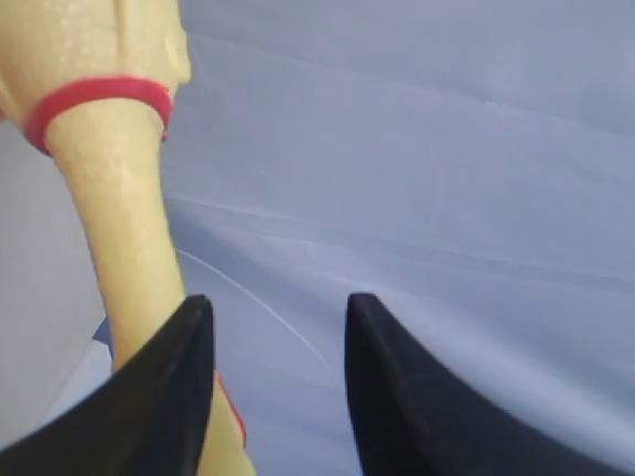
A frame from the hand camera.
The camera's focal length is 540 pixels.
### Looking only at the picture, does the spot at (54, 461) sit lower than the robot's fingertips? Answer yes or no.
Yes.

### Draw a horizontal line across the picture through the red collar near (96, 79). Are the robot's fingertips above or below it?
Below.

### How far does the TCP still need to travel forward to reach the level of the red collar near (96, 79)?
3.2 in forward.

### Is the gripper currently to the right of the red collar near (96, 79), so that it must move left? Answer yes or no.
Yes.

